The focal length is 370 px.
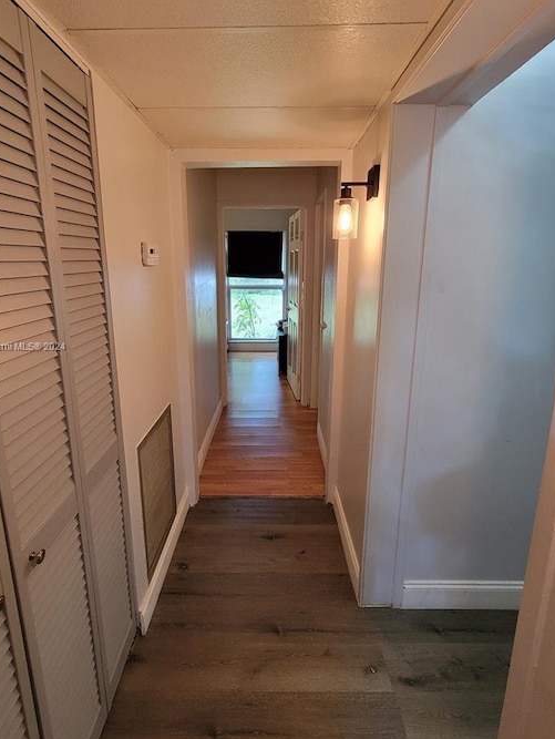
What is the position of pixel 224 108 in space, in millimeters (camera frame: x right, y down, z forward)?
(-212, -1055, 1429)

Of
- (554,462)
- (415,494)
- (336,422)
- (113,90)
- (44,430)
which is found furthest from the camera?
(336,422)

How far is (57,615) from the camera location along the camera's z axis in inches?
42.0

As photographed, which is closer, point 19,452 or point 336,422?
point 19,452

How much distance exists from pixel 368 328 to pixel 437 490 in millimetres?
782

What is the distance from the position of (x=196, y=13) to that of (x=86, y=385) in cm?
105

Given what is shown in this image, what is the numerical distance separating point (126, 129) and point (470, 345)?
1630 mm

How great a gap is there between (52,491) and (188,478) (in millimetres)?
1582

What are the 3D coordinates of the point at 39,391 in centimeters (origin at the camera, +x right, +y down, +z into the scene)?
(-60, 5, 94)

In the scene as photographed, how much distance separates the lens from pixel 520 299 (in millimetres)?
1464

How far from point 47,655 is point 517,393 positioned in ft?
5.96

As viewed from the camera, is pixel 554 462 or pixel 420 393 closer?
pixel 554 462

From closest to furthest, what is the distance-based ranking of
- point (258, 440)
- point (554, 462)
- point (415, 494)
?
point (554, 462)
point (415, 494)
point (258, 440)

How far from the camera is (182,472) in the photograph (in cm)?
246

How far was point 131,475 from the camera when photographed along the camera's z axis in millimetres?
1570

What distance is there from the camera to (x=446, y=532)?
1.77 metres

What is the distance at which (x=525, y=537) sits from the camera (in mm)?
1782

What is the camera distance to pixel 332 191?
2.76 meters

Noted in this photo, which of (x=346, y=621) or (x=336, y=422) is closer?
(x=346, y=621)

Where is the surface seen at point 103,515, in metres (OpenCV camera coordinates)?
(-0.61, 0.50, 1.33)

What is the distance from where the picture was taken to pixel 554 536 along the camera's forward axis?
29.8 inches

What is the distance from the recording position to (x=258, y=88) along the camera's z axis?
1.24m

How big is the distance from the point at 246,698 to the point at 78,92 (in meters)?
2.18
